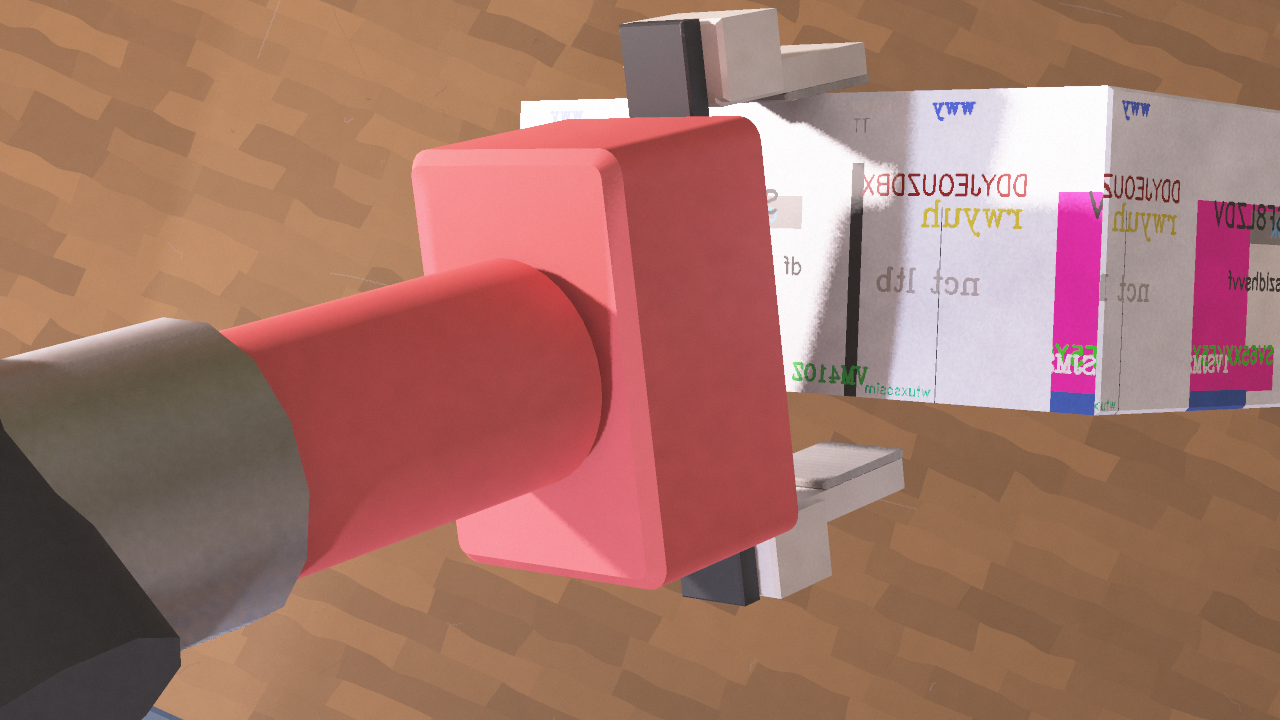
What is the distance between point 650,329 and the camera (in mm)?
456

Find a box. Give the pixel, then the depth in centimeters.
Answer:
[1020, 245], 48.7 centimeters

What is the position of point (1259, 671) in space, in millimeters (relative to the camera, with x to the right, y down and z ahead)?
(371, 187, 1450)

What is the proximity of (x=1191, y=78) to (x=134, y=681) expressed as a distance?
4.194 feet

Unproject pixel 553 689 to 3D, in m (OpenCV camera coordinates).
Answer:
(-0.052, 0.197, 1.448)

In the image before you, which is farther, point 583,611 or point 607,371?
point 583,611

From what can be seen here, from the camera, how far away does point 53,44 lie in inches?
61.29

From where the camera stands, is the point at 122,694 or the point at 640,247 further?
the point at 640,247

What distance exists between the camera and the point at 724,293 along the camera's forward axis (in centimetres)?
47.1

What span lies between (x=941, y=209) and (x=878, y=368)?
0.120 feet

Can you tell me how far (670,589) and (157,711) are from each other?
25.41 inches

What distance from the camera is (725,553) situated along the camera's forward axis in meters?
0.48

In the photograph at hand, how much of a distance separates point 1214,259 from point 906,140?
0.07 meters

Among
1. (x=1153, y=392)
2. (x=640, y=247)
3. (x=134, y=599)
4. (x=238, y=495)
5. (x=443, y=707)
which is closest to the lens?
(x=134, y=599)

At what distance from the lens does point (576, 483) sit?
470 mm

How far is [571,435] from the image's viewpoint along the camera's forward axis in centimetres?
45.3

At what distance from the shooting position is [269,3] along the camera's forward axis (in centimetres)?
156.4

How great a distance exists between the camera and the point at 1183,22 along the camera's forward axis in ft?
5.11
